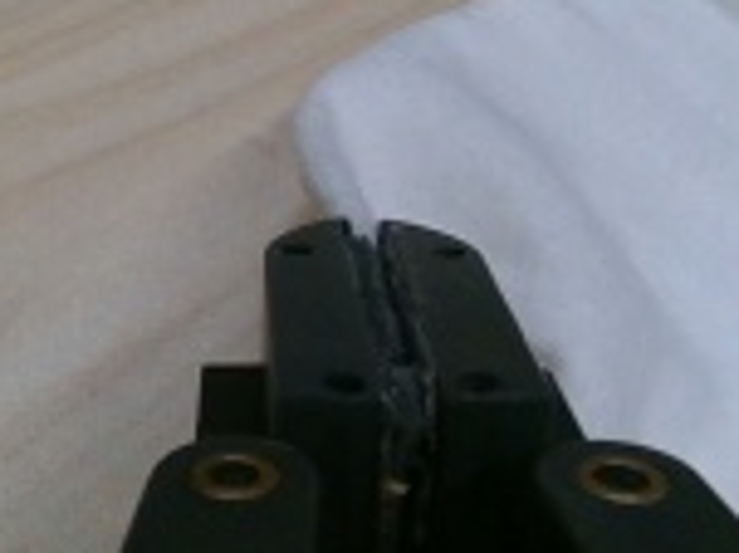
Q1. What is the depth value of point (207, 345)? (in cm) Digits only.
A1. 12.9

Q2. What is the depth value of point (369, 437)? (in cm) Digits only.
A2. 7.9

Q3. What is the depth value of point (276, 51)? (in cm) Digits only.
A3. 15.4

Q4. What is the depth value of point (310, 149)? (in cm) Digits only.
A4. 12.5

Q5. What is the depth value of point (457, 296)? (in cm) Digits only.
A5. 9.1

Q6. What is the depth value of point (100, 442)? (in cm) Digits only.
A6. 12.0

